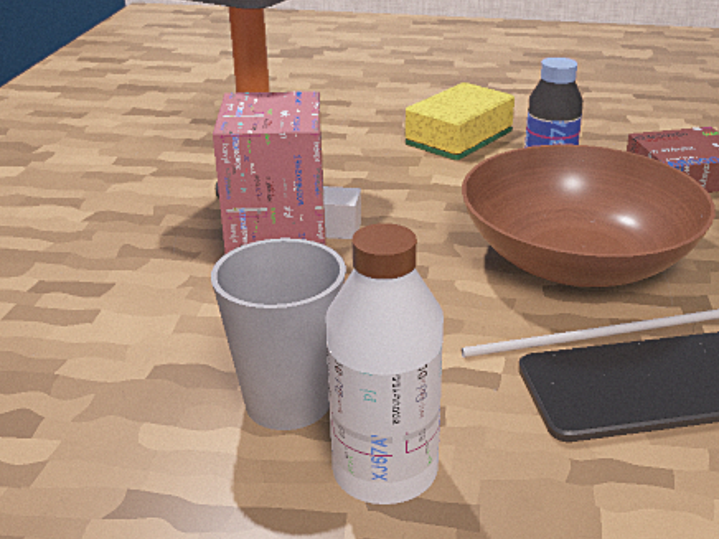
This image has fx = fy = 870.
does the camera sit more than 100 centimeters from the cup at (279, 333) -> No
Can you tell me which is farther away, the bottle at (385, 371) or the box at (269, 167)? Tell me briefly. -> The box is further away.
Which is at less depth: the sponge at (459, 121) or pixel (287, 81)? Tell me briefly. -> I'd say the sponge at (459, 121).
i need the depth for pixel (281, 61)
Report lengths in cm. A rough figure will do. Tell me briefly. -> Pixel (281, 61) sits about 107 centimeters away.
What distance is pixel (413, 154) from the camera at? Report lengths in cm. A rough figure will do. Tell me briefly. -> About 83 centimeters from the camera.
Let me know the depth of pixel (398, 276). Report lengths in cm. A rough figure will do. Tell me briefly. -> About 40 centimeters.
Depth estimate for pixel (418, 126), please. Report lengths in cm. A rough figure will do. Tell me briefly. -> That's 83 centimeters.
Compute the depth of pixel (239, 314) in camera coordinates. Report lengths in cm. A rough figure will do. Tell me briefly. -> Close to 45 centimeters.
